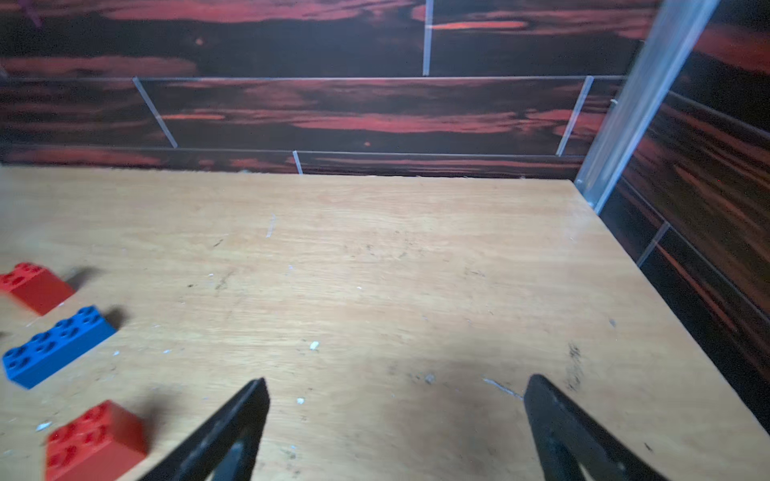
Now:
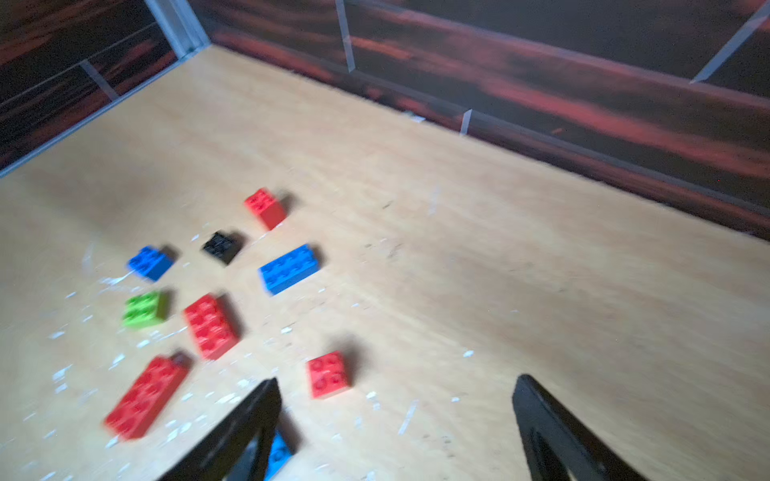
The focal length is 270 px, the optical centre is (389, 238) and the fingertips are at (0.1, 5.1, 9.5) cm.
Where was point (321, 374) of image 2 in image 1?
[68, 442]
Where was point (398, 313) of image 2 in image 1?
[226, 338]
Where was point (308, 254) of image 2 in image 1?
[91, 315]
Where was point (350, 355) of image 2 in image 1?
[150, 414]
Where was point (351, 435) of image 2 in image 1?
out of view
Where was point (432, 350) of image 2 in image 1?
[268, 360]
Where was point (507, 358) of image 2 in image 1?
[356, 332]
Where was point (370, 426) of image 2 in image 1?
out of view
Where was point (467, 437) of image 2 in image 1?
[318, 436]
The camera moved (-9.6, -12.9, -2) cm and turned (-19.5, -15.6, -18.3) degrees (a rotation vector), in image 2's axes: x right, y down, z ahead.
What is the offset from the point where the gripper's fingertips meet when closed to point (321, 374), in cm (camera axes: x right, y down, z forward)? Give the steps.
Same point in image 1: (68, 442)
Lens distortion: small
Corrected for the turn = (68, 442) rotated by (19.5, 15.6, 18.3) degrees = (206, 234)
Parallax in y = 234 − 374 = -140 px
Pixels from centre = 234 − 238 = -4 px
Depth = (focal length × move down − pixels from centre × move ahead) ÷ parallax = (270 × (-12.9) − (-4) × (-2)) ÷ (-140) = (-3483 − 8) ÷ (-140) = -3491 ÷ (-140) = 24.9 cm
Right of the camera ≈ -6.3 cm
Down from the camera ≈ 11.7 cm
From the fingertips = (right, down, depth) − fingertips = (-6.3, 11.7, 24.9) − (0.1, 5.1, 9.5) = (-6.4, 6.6, 15.4) cm
Between the fingers? no
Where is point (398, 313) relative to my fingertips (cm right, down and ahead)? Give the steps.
Same point in image 1: (226, 338)
Lens distortion: small
Corrected for the turn = (226, 338) rotated by (19.5, 15.6, 18.3) degrees = (311, 201)
Parallax in y = 201 − 313 = -112 px
Pixels from centre = 201 − 238 = -37 px
Depth = (focal length × move down − pixels from centre × move ahead) ÷ parallax = (270 × (-12.9) − (-37) × (-2)) ÷ (-112) = (-3483 − 74) ÷ (-112) = -3557 ÷ (-112) = 31.8 cm
Right of the camera ≈ 1.1 cm
Down from the camera ≈ 8.2 cm
From the fingertips = (right, down, depth) − fingertips = (1.1, 8.2, 31.8) − (0.1, 5.1, 9.5) = (1.0, 3.1, 22.3) cm
Between the fingers? no
